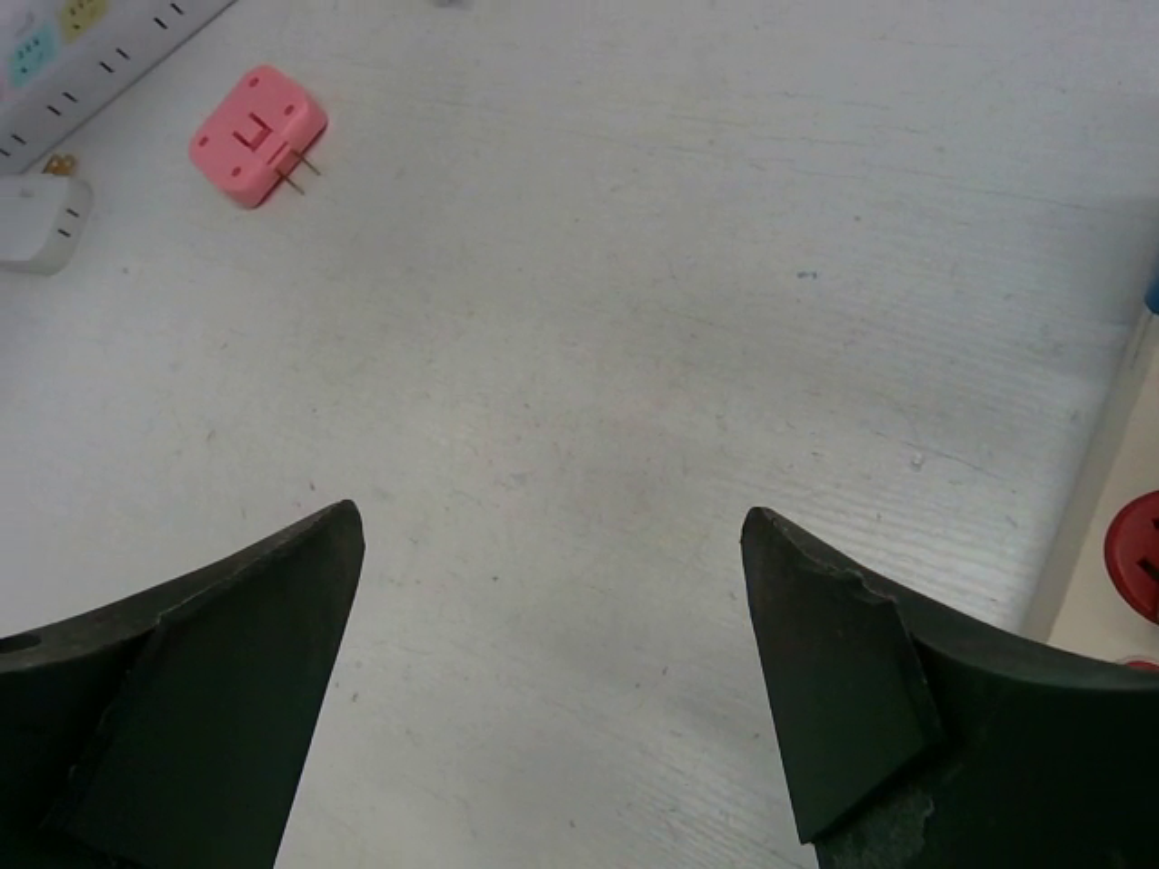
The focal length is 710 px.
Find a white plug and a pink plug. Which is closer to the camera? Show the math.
White plug: pixel (46, 209), depth ≈ 39.4 cm
Pink plug: pixel (263, 127), depth ≈ 35.0 cm
Depths: 35.0 < 39.4
Closer: pink plug
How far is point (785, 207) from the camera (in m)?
0.266
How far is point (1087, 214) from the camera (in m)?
0.231
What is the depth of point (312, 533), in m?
0.124
